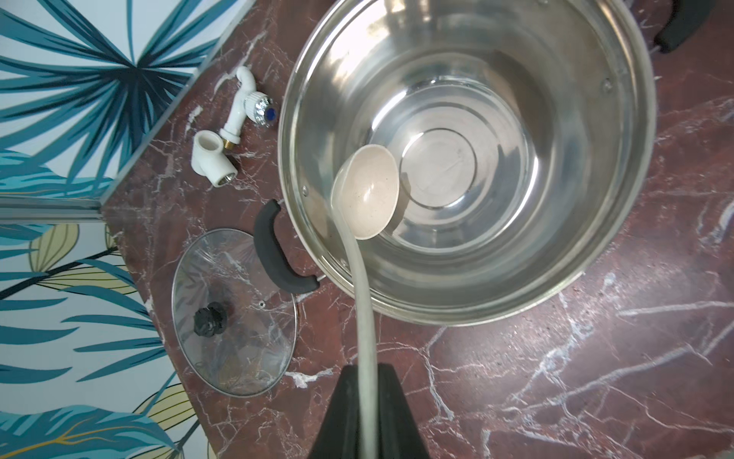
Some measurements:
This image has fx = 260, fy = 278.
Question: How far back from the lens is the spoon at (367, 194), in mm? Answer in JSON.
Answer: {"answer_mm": 262}

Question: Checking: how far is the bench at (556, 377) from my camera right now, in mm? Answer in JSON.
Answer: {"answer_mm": 272}

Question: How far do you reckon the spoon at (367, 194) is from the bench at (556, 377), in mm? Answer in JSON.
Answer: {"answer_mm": 270}

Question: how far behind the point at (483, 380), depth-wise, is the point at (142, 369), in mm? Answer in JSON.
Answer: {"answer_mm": 168}

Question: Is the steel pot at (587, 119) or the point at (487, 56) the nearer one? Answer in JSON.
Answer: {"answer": "steel pot at (587, 119)"}

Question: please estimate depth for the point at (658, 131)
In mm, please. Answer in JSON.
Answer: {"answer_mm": 240}

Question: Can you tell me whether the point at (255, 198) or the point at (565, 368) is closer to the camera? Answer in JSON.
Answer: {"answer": "point at (565, 368)"}

